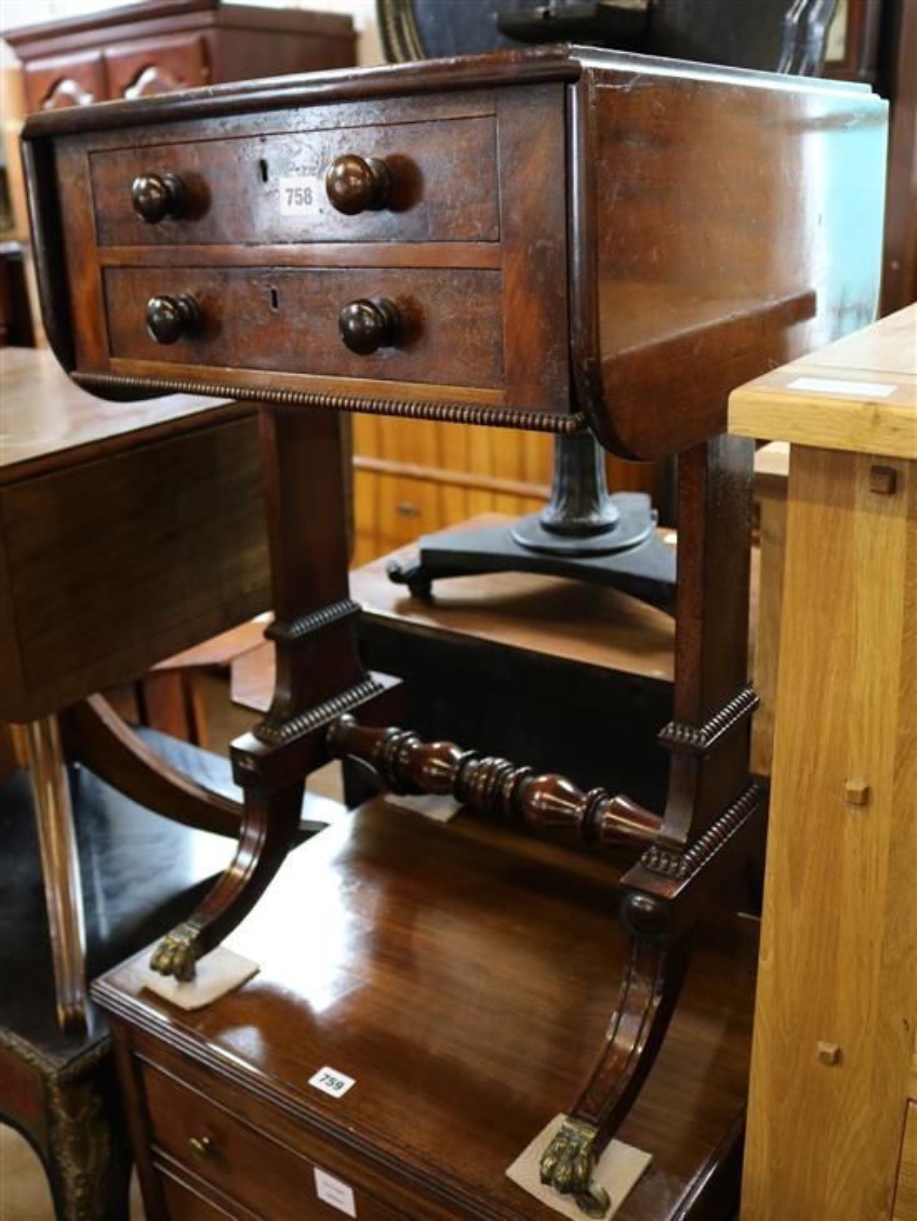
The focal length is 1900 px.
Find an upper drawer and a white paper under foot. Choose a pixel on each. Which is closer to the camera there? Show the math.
Upper drawer: at (297, 185), depth ≈ 130.0 cm
White paper under foot: at (205, 979), depth ≈ 163.2 cm
Depths: 130.0 < 163.2
Answer: upper drawer
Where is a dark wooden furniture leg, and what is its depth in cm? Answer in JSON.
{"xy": [602, 818], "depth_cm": 149.6}
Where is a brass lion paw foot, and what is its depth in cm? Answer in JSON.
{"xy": [574, 1166], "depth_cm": 135.6}
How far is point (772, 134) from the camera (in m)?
1.324
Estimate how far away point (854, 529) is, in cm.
114.1
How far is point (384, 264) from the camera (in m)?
1.272
